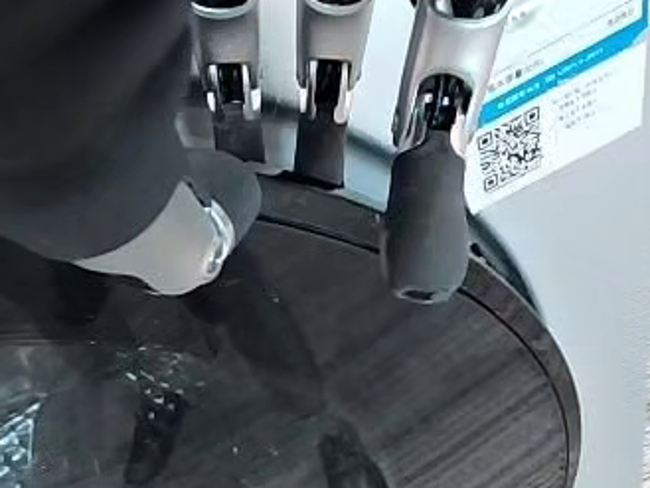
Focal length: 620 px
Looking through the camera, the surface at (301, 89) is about sixteen centimetres away.
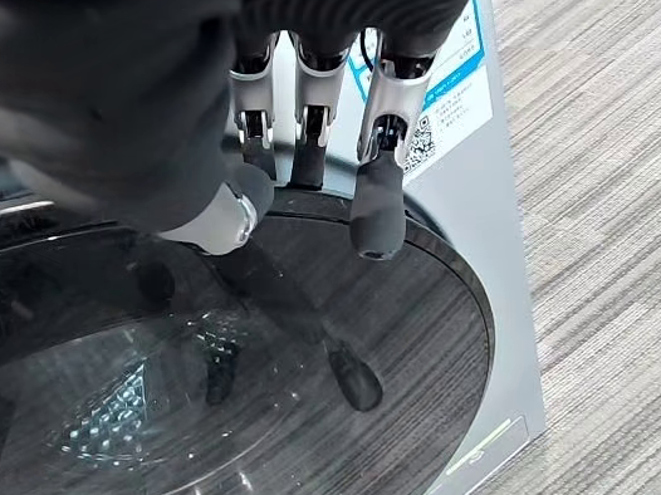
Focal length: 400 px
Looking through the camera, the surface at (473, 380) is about twenty-eight centimetres away.
